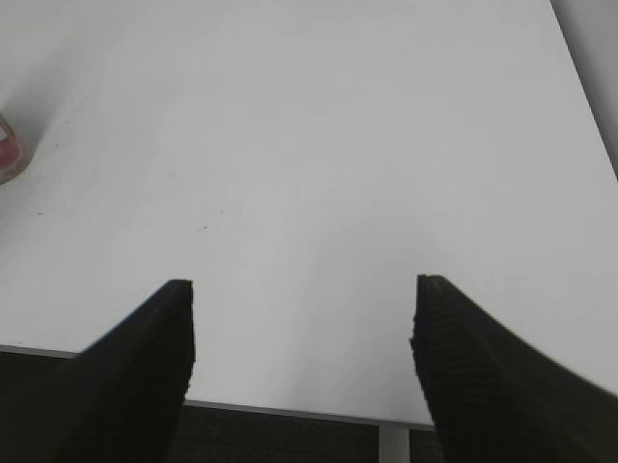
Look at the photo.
Operator: how far left-right is the bottle relative to the hand
Robot: 239 mm left.
Operator: what's the forward distance to the bottle from the fingertips along the tool axis
Robot: 289 mm.
